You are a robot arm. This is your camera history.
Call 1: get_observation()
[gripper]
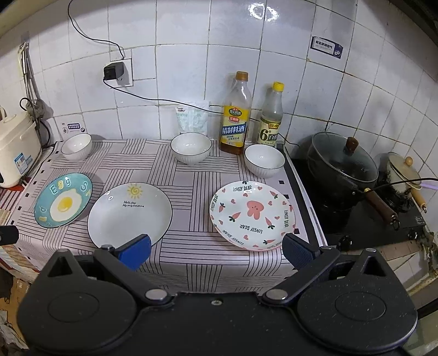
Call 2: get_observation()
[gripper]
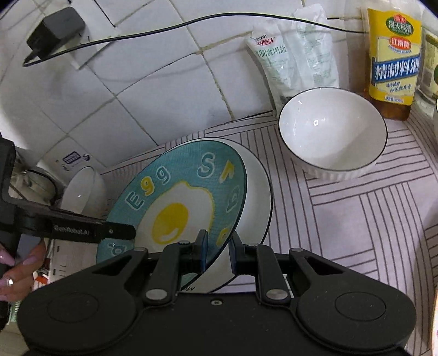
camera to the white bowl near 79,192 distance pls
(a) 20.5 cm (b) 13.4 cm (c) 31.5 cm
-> c
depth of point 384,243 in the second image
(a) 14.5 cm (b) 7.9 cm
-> a
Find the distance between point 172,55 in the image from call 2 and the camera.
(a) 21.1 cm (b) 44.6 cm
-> a
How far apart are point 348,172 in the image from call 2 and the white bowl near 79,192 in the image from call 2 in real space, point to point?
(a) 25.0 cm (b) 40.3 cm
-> b
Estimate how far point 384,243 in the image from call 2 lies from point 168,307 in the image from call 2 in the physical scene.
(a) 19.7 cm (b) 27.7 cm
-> a
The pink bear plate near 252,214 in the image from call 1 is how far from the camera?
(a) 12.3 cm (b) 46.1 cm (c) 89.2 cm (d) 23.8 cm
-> b
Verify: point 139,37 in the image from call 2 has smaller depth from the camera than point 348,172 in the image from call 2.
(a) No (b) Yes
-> a
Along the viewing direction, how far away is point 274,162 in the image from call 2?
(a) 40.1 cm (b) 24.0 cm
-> b
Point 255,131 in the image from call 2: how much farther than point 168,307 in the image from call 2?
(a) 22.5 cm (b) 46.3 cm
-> a
